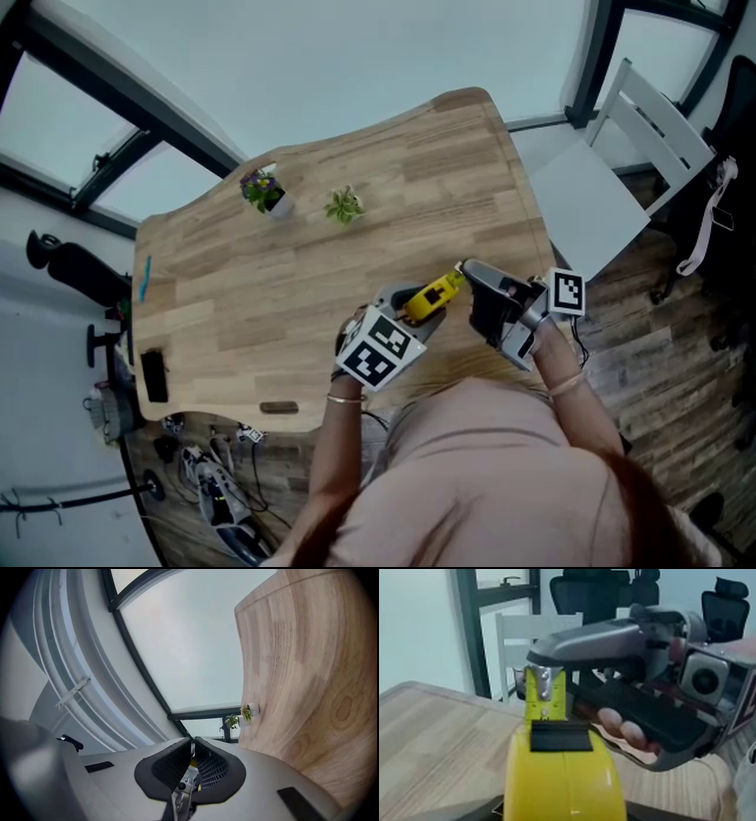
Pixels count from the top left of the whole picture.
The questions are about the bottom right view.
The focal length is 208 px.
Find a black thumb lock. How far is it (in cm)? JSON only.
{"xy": [562, 739], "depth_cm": 8.8}
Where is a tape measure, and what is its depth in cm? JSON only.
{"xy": [566, 820], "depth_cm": 6.5}
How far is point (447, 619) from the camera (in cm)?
103.4
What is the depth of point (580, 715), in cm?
14.3
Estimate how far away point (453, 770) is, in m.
0.292
